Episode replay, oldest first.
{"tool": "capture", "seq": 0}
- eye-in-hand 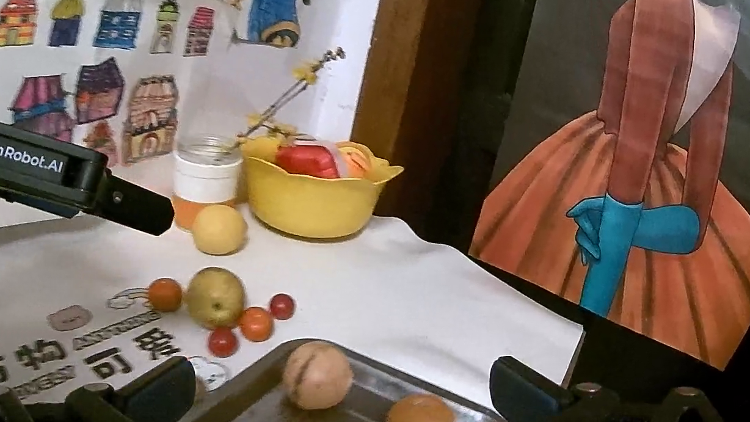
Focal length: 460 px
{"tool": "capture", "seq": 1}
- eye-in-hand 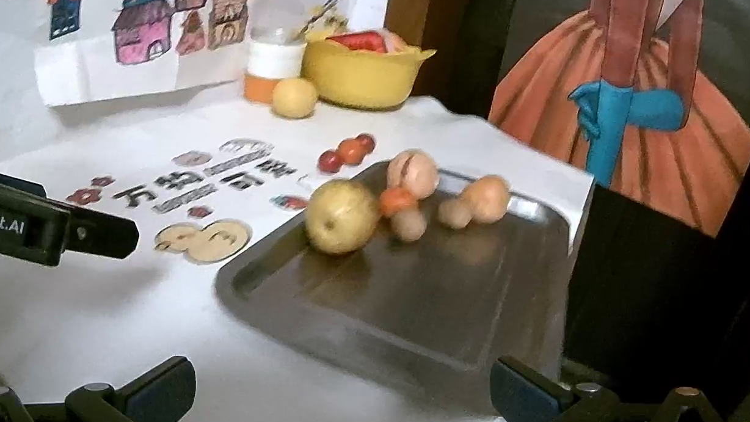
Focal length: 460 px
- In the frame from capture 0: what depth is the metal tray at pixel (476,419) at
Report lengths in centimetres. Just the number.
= 32.1
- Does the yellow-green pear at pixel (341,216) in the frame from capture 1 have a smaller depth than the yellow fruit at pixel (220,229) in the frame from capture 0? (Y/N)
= Y
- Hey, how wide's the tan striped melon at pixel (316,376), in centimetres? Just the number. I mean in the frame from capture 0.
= 5.1
